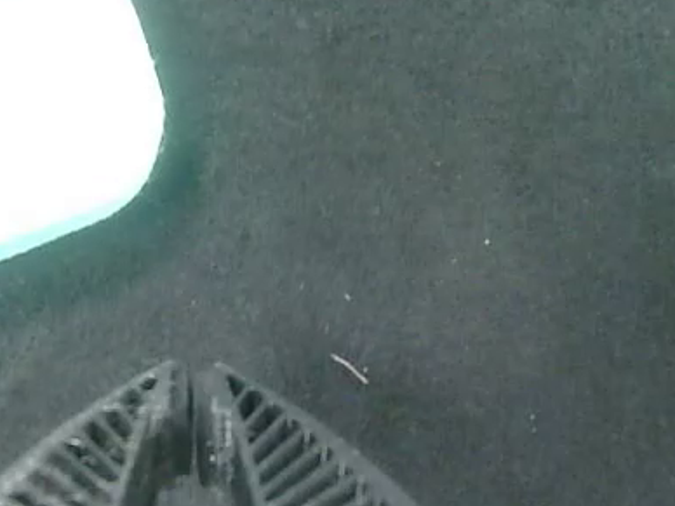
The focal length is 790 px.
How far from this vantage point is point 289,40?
19.6 centimetres

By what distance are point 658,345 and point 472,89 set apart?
0.245 ft

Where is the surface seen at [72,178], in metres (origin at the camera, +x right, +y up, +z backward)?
(-0.059, 0.017, -0.170)

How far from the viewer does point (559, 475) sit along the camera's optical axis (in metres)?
0.18

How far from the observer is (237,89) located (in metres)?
0.19

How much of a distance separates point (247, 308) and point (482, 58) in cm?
8.7

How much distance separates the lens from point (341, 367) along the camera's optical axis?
176 millimetres

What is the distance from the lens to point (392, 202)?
191 millimetres

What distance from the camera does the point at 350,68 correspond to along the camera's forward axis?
198 millimetres

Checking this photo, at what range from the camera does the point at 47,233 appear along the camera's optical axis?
16.7 cm

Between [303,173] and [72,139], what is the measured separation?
2.13 inches

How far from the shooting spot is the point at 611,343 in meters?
0.19

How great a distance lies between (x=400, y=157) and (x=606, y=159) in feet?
0.17

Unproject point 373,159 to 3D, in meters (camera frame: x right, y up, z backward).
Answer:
(0.008, 0.023, -0.194)

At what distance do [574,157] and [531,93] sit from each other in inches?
0.76

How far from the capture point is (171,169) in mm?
180

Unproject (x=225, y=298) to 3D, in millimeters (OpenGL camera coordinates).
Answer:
(-25, -10, -176)
